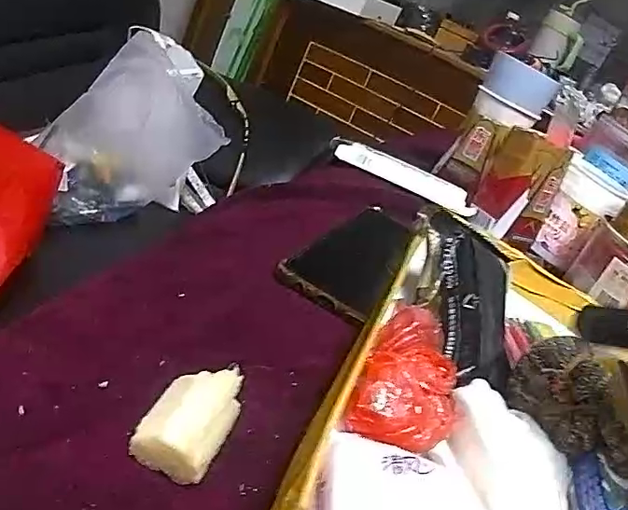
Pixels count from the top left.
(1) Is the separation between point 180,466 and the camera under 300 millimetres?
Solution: Yes
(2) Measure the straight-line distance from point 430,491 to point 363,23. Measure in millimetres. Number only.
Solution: 1390
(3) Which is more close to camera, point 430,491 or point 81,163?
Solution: point 430,491
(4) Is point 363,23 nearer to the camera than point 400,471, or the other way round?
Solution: point 400,471
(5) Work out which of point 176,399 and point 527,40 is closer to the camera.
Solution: point 176,399
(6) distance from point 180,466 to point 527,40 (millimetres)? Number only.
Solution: 1458
